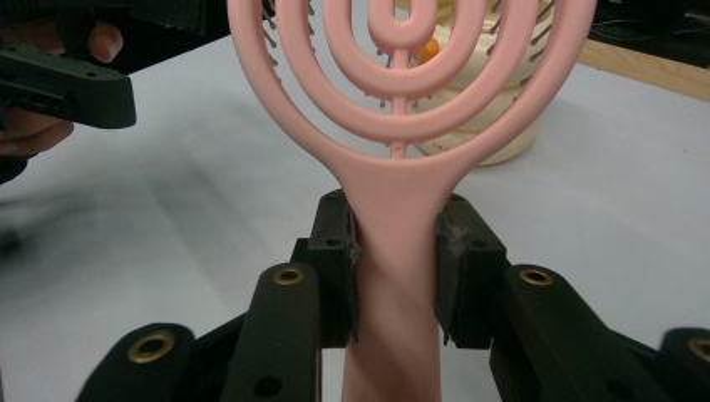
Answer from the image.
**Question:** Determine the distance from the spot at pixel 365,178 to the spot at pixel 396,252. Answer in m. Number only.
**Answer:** 0.019

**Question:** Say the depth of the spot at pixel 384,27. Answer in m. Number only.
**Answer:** 0.081

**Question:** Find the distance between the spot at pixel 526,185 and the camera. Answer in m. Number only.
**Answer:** 0.255

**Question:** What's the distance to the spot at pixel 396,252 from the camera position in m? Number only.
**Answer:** 0.086

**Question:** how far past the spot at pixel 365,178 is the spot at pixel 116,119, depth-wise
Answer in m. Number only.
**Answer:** 0.056

